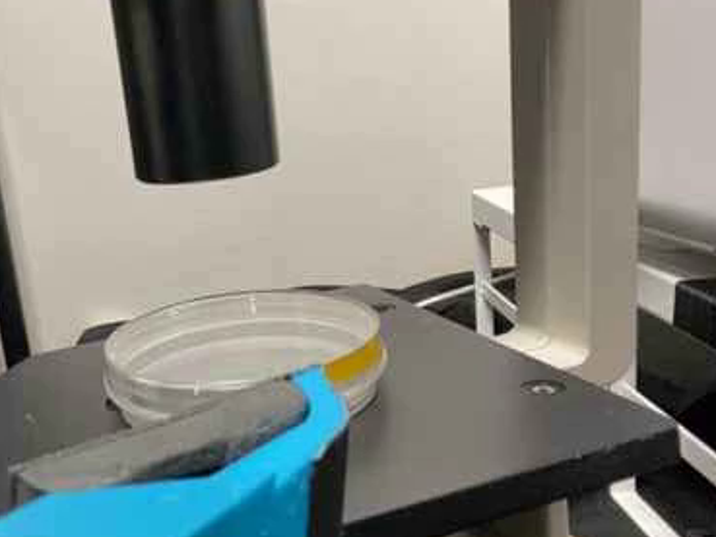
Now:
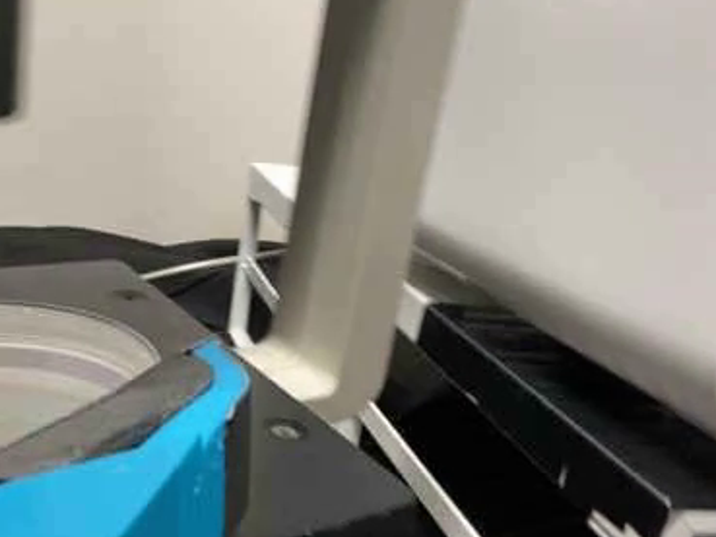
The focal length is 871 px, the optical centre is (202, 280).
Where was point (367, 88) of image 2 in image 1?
[563, 85]
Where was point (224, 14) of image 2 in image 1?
[424, 59]
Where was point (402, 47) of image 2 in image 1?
[588, 43]
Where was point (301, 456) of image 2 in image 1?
[558, 404]
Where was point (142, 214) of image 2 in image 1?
[377, 262]
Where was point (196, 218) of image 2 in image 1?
[431, 257]
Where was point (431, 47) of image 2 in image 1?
[616, 37]
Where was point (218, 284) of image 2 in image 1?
[465, 316]
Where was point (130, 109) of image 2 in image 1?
[349, 166]
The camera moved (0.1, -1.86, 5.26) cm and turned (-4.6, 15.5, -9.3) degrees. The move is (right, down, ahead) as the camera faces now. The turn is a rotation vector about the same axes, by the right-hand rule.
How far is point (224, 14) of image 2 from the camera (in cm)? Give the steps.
In image 1: (424, 59)
Lens distortion: small
Without the rotation = (424, 59) rotated by (4.6, -15.5, 9.3) degrees = (224, 12)
Parallax in y = 12 − 14 = -2 px, too small to triangulate
Depth by eye ≈ 103.6 cm
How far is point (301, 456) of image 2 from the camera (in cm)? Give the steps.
In image 1: (558, 404)
Lens distortion: small
Without the rotation = (558, 404) rotated by (4.6, -15.5, 9.3) degrees = (287, 361)
Parallax in y = 361 − 456 = -95 px
Pixels from centre = 361 − 280 = 81 px
Depth = (focal length × move down − pixels from centre × move ahead) ÷ parallax = (871 × (-1.86) − 81 × 5.26) ÷ (-95) = (-1620.06 − 426.06) ÷ (-95) = -2046.12 ÷ (-95) = 21.5 cm
